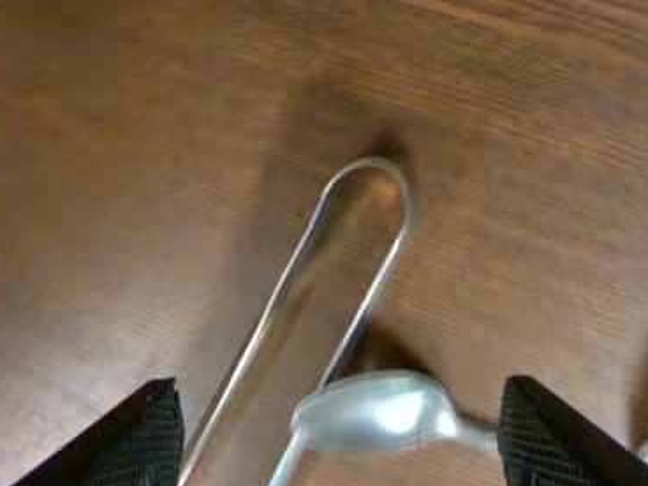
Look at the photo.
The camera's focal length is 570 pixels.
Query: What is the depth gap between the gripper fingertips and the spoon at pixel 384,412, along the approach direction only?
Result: The spoon at pixel 384,412 is 4.1 centimetres ahead.
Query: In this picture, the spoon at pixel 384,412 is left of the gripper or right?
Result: The answer is right.
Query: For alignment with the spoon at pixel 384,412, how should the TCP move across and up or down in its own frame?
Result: Move the gripper 1.1 centimetres right and 4.3 centimetres down.
